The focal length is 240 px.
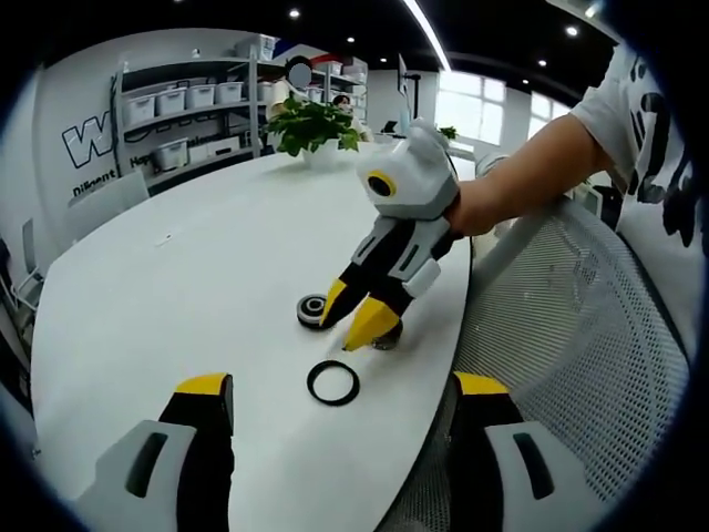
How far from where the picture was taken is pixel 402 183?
174mm

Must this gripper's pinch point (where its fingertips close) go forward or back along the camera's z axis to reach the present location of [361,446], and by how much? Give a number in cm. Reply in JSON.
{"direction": "forward", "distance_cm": 3.6}

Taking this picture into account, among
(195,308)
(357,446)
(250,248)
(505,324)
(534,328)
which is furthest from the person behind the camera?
(250,248)

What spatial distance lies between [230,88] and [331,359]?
8.078ft

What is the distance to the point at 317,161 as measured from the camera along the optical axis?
834 millimetres

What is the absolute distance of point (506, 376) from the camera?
0.179 metres

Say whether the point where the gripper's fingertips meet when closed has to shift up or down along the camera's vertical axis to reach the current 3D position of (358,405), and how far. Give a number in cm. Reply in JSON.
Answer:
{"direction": "down", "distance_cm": 5.9}

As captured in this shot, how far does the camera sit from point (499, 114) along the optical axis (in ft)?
11.319

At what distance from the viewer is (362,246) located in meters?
0.242

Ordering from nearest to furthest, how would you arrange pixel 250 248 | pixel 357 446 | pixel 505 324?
pixel 357 446 → pixel 505 324 → pixel 250 248

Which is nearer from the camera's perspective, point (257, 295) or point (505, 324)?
point (505, 324)

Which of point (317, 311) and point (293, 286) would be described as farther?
point (293, 286)

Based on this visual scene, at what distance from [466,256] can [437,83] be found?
5521 millimetres

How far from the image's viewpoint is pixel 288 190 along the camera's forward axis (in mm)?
647

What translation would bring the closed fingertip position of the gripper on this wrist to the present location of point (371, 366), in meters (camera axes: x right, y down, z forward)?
(0.017, 0.034, 0.100)

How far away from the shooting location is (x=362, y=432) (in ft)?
0.530

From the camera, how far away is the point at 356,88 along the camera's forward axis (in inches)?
134.28

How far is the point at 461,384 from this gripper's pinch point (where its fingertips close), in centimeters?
5.4

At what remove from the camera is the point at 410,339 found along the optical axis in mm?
242

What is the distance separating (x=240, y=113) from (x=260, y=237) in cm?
269.9

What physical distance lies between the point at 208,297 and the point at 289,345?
0.479ft

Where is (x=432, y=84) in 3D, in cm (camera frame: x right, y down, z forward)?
(180.0, -410.4, 375.2)

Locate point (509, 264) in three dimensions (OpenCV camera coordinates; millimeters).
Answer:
(227, -9, 283)

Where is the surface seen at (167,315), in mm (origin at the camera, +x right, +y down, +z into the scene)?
(-251, 61, 246)

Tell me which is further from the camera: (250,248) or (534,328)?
(250,248)

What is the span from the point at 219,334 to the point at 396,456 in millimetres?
222

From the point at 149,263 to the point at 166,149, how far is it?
1941 mm
